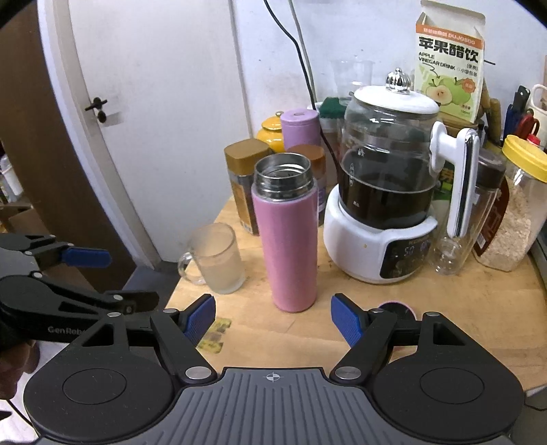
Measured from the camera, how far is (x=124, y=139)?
0.786 metres

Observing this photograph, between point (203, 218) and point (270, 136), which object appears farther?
point (203, 218)

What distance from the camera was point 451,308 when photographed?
0.301 metres

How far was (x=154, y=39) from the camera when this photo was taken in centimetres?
49.6

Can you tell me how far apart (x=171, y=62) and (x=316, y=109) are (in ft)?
1.509

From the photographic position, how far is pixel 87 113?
0.696 metres

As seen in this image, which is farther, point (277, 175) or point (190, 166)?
point (190, 166)

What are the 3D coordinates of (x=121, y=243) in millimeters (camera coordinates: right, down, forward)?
(-792, 32, 1153)

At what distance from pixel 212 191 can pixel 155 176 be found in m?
0.253

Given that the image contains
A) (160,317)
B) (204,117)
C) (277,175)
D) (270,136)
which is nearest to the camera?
(160,317)

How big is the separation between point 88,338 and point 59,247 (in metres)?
0.165

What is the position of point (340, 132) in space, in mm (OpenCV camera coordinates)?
(117, -186, 419)

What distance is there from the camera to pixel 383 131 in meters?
0.232

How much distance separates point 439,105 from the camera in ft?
0.939

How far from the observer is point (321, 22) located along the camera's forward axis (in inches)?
15.10

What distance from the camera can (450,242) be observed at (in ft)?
1.109

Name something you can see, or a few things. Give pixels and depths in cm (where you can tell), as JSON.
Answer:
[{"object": "bottle", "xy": [288, 245], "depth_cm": 25.0}, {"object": "yellow-lidded jar", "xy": [513, 208]}, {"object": "vinegar-drink carton", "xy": [449, 61], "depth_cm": 22.9}]

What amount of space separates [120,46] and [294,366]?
3.075 feet
